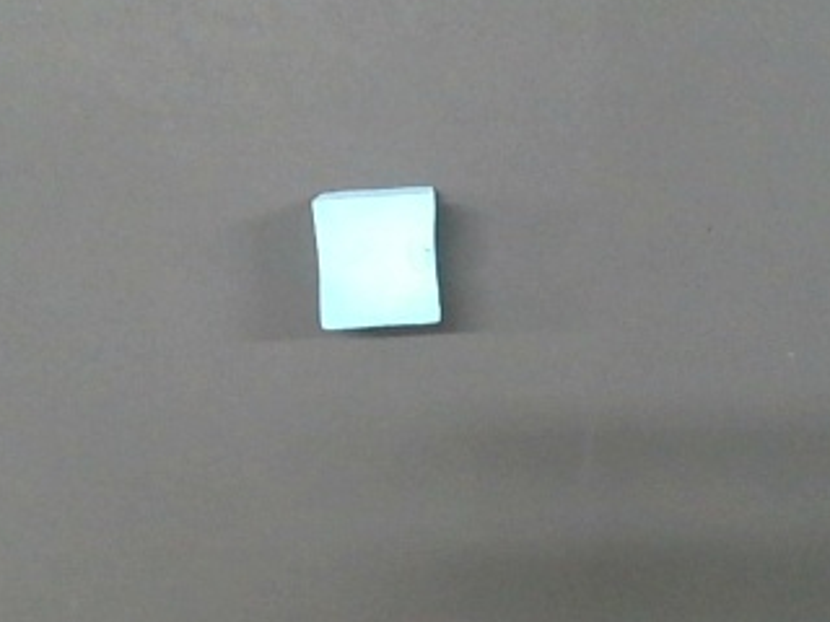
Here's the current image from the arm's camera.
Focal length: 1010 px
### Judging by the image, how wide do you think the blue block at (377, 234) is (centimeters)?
about 5.4 cm

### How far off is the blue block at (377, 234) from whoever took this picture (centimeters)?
about 47.5 cm

